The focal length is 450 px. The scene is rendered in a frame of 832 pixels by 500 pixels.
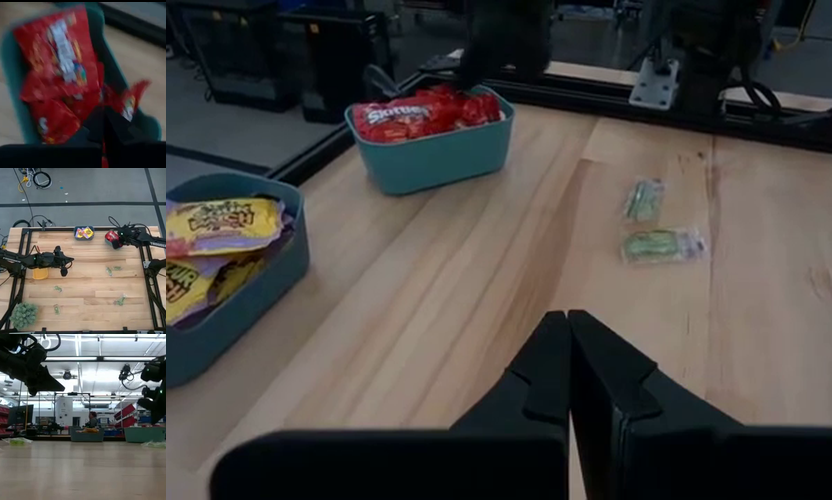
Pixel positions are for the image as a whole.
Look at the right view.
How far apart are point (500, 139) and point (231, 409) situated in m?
0.308

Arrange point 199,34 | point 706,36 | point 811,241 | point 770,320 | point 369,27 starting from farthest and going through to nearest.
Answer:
1. point 199,34
2. point 369,27
3. point 706,36
4. point 811,241
5. point 770,320

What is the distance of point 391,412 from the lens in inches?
10.35

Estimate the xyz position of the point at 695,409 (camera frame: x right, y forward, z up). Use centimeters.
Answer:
(2.7, 6.0, -2.2)

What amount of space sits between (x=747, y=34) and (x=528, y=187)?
11.48 inches

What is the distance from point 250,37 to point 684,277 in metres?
2.761

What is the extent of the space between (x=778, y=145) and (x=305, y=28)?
237.5 centimetres

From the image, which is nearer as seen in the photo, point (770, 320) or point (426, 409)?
point (426, 409)

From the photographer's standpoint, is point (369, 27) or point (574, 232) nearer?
point (574, 232)

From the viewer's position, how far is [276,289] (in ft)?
1.059

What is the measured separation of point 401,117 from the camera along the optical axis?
1.389ft

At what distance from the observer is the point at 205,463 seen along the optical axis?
24.2cm

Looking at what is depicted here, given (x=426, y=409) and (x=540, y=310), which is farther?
(x=540, y=310)

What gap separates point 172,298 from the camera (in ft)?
0.897

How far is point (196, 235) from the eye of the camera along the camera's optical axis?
297 mm

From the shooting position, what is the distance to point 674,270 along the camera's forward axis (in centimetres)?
35.4

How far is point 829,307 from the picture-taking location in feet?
1.052

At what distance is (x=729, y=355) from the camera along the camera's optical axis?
0.290m

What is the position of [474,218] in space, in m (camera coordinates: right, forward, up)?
(-0.021, 0.407, 0.028)

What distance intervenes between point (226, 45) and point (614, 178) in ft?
9.189

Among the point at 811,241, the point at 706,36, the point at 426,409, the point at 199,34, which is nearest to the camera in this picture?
the point at 426,409

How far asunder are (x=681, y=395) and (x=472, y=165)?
397mm

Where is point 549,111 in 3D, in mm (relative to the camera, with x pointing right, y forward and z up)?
(67, 587, 181)
